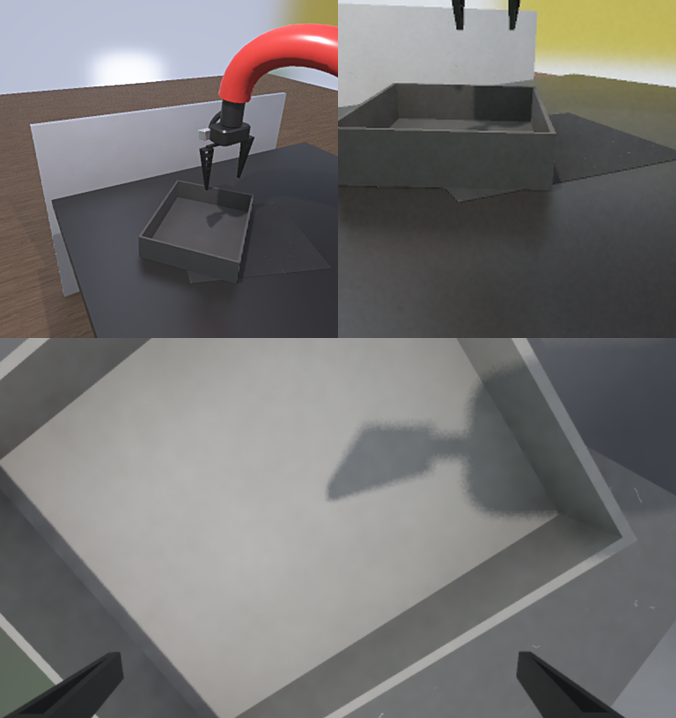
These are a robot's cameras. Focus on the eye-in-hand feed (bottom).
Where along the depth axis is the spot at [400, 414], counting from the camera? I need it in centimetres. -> From the lens, the spot at [400, 414] is about 23.7 cm away.
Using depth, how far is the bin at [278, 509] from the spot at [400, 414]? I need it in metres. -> In the real scene, the bin at [278, 509] and the spot at [400, 414] are separated by 0.093 m, point to point.
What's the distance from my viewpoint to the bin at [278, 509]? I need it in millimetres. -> The bin at [278, 509] is at a depth of 251 mm.
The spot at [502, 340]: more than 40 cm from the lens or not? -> no
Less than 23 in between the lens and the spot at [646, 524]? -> yes
